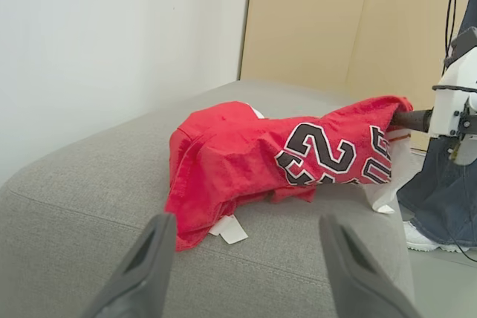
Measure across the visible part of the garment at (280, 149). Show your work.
Real span ~ 31.2 cm
Edge pixels: (170, 187), (410, 106)
Span in the image = sqrt((410 - 170)**2 + (187 - 106)**2) = 253 px
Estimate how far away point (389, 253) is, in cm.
42.1
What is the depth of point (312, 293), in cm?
38.0
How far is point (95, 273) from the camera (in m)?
0.41
